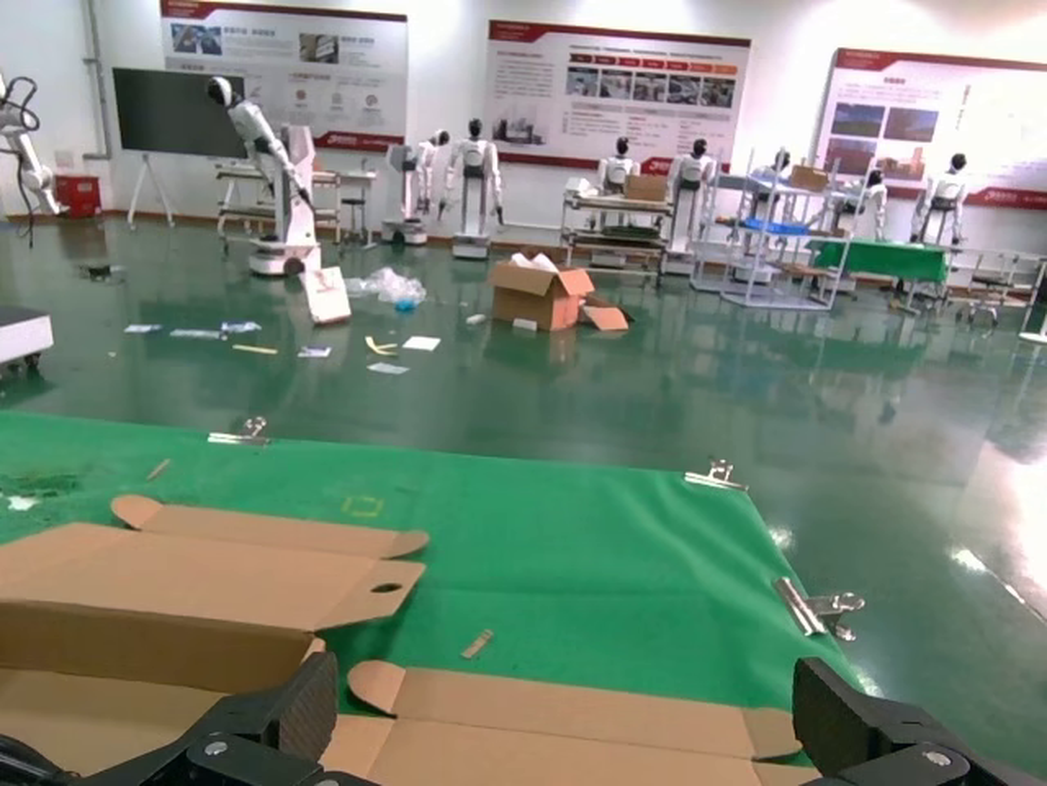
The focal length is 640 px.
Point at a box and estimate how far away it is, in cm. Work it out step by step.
Position in the image: (540, 295)
Edges: (495, 293), (580, 301)
Apparent size = √((580 − 495)² + (301 − 293)²) = 85 px
Physical size ≈ 60.1 cm
Distance = focal length × physical size ÷ apparent size = 640 × 60.1 ÷ 85 = 452.5 cm
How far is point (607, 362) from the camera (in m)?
4.074
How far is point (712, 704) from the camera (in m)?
0.449
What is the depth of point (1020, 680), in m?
1.671
